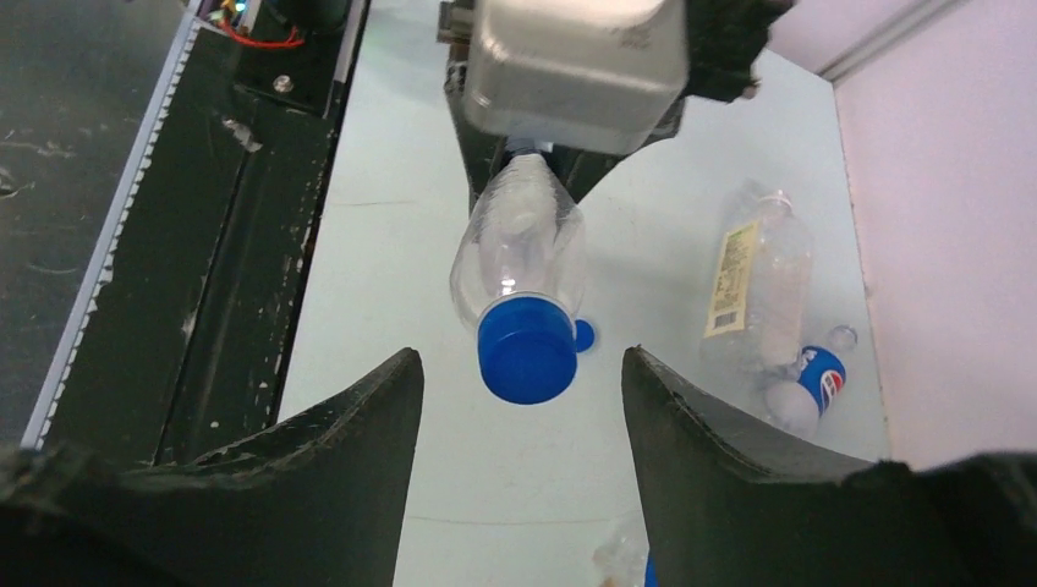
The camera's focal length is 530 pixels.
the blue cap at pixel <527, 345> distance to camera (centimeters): 15.2
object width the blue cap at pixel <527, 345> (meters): 0.029
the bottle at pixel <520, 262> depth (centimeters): 17.6
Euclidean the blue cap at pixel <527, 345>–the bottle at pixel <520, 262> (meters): 0.035
